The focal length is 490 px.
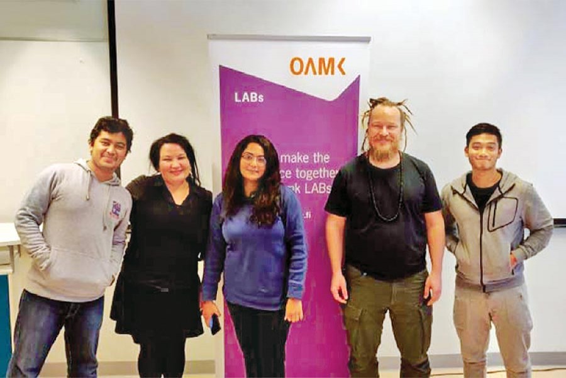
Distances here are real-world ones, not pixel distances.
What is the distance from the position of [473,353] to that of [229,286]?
46.9 inches

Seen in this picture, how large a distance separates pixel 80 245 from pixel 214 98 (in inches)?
34.8

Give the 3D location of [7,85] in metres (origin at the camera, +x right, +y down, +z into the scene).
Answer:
(-1.58, -0.59, 2.83)

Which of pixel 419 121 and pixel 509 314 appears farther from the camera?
pixel 419 121

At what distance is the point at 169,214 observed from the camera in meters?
2.19

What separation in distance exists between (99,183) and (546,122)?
8.60ft

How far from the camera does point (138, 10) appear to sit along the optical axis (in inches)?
110

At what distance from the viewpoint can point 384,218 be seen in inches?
86.4

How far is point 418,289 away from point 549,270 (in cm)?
142

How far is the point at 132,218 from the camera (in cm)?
223

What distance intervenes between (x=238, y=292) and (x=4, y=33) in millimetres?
2018

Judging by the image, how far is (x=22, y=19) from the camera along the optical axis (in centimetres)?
281

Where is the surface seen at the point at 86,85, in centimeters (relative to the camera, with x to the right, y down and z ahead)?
(-114, -60, 286)

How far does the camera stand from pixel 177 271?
2.23 meters

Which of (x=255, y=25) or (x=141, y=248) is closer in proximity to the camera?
(x=141, y=248)

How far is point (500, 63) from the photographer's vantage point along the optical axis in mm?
2994

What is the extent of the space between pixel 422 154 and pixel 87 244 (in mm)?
1966

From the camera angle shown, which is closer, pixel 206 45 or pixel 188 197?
pixel 188 197

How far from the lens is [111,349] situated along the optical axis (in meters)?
3.01

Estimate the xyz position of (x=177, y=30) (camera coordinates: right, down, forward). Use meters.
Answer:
(-0.61, -0.91, 2.83)

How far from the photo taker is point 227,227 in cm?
221
